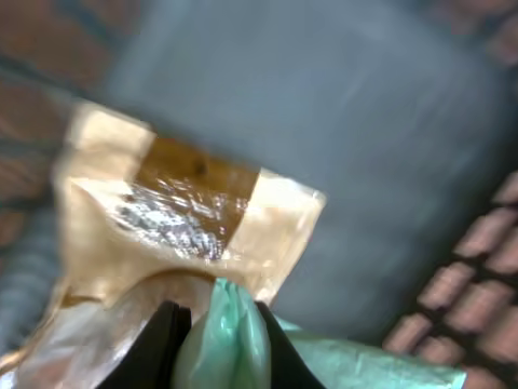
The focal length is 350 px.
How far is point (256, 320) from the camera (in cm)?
8.0
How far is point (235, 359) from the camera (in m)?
0.075
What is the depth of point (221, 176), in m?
0.222
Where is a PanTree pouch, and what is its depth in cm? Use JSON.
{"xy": [167, 209], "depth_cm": 22.7}
